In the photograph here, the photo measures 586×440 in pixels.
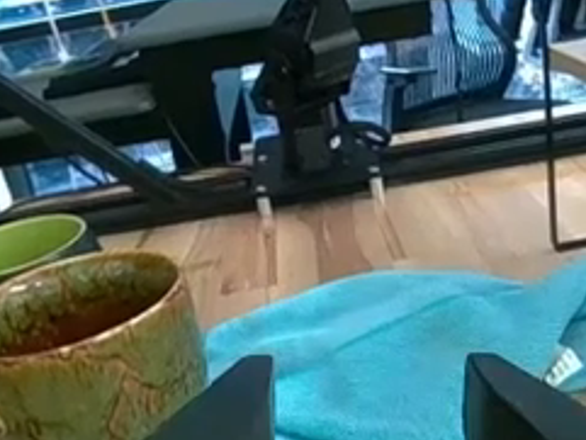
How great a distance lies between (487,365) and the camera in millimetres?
100

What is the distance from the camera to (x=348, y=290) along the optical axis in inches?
19.41

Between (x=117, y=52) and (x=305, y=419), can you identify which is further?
(x=117, y=52)

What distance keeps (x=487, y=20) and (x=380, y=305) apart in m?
2.993

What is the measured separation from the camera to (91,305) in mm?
384

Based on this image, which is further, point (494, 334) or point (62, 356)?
point (494, 334)

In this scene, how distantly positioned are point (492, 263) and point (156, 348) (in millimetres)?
326

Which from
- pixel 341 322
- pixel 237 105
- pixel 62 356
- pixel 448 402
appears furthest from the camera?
pixel 237 105

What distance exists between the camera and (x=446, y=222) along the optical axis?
660 millimetres

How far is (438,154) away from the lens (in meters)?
0.780

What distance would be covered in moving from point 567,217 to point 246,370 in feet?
1.865

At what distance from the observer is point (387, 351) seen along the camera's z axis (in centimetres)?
42.9

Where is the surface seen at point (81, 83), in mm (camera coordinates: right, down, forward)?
(-310, -199, 1167)

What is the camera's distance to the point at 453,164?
77.0 cm

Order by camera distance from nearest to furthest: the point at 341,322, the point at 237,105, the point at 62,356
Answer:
the point at 62,356, the point at 341,322, the point at 237,105

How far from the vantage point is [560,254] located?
1.851 ft

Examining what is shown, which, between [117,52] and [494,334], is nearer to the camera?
[494,334]

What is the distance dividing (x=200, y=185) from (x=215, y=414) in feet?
2.340

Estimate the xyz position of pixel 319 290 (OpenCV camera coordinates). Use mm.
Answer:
(17, 45, 498)

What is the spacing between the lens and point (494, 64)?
2.970m

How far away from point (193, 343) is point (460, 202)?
0.410m

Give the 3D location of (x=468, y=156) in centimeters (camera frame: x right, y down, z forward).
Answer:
(17.1, -6.1, 76.7)

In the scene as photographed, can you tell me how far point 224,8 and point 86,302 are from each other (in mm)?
858
